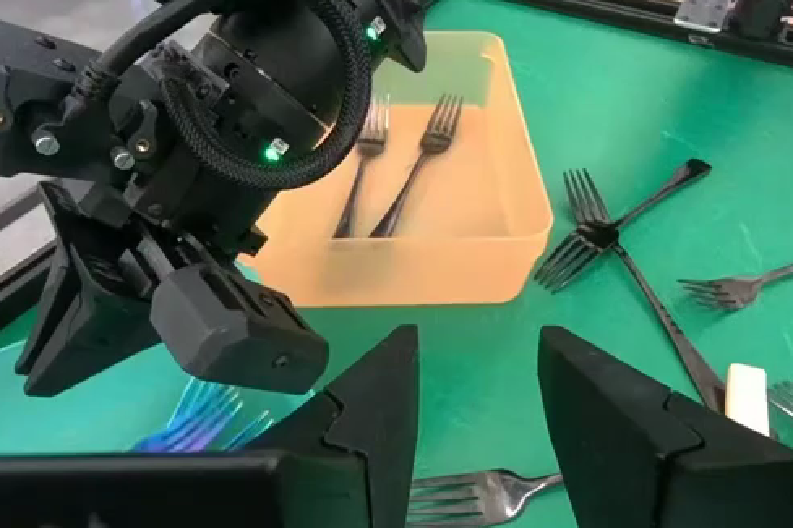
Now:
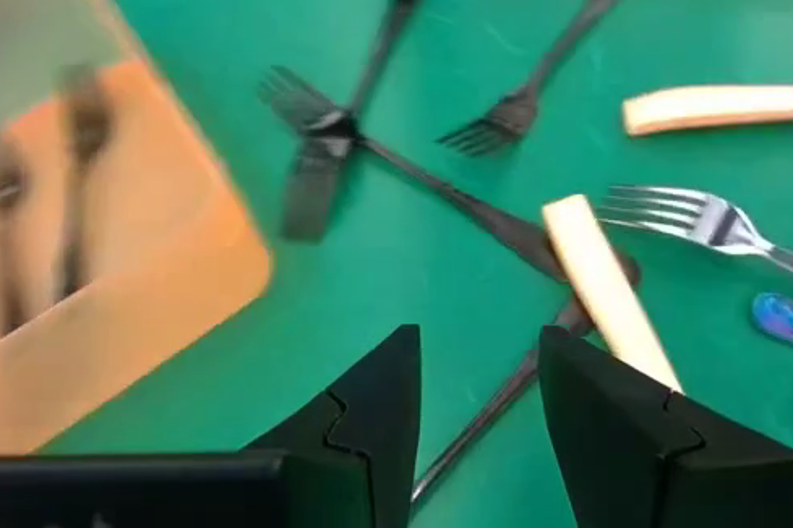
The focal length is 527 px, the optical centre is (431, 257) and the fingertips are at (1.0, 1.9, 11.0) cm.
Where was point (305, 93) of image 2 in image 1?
[593, 197]
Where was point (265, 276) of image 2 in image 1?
[515, 293]
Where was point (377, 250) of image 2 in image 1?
[591, 320]
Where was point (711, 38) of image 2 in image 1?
out of view
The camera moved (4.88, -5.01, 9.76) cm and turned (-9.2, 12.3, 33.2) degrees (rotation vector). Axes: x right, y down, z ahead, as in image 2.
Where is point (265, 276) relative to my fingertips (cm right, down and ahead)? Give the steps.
Same point in image 1: (515, 293)
Lens distortion: small
Corrected for the turn = (515, 293) rotated by (9.2, -12.3, -33.2) degrees = (389, 193)
Disparity in x = 389 - 265 = 124 px
Pixels from centre = 389 - 431 = -42 px
Depth = (focal length * move right - pixels from centre * move ahead) / disparity = (527 * 4.88 - (-42) * 9.76) / 124 = (2571.76 - (-409.92)) / 124 = 2981.68 / 124 = 24.0 cm
Right of the camera = (x - centre x) * depth / focal length = (265 - 431) * 24.0 / 527 = -7.6 cm
Down from the camera = (y - centre y) * depth / focal length = (276 - 257) * 24.0 / 527 = 0.9 cm
From the fingertips = (right, down, depth) - fingertips = (-7.6, 0.9, 24.0) - (1.0, 1.9, 11.0) = (-8.6, -1.0, 13.0) cm
If I closed now, would that point be between the fingertips? no
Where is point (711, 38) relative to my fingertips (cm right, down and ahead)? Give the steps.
Same point in image 1: out of view, so can't triangulate
Depth by eye: about 28.1 cm
Right of the camera: about 15.1 cm
Down from the camera: about -11.9 cm
From the fingertips = (right, down, depth) - fingertips = (15.1, -11.9, 28.1) - (1.0, 1.9, 11.0) = (14.1, -13.8, 17.1) cm
If I closed now, would that point be between the fingertips? no
